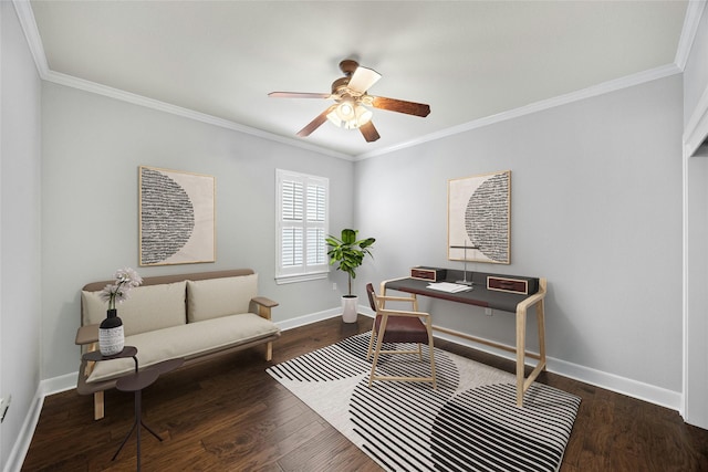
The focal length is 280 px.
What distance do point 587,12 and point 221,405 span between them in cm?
365

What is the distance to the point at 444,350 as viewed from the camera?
330 centimetres

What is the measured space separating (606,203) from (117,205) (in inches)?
177

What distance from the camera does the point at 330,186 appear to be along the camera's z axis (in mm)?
4582

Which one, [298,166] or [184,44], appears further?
[298,166]

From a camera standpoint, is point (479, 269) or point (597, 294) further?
point (479, 269)

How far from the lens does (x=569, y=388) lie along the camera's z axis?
252 centimetres

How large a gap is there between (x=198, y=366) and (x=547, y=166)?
410cm

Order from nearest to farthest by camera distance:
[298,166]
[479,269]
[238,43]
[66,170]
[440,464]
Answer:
[440,464] → [238,43] → [66,170] → [479,269] → [298,166]

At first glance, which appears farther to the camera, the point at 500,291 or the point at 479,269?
the point at 479,269

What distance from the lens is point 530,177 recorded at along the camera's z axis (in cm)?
297

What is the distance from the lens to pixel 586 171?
2625 mm

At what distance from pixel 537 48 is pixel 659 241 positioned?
1.83m

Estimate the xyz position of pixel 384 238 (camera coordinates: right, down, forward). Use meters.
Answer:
(0.47, 0.03, 4.42)

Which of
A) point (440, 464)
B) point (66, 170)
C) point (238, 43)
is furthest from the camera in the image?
point (66, 170)

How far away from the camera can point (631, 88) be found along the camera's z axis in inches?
94.9

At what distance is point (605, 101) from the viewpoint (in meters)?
2.53

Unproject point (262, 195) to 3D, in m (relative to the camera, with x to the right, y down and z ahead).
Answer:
(-1.22, -0.55, 3.80)

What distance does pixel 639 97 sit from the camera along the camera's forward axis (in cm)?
238

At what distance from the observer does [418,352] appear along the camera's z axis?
10.0 feet

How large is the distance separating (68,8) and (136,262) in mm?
2037

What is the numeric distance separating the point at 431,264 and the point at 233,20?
321 cm

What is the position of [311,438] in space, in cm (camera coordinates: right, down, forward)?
(-29, 136, 191)
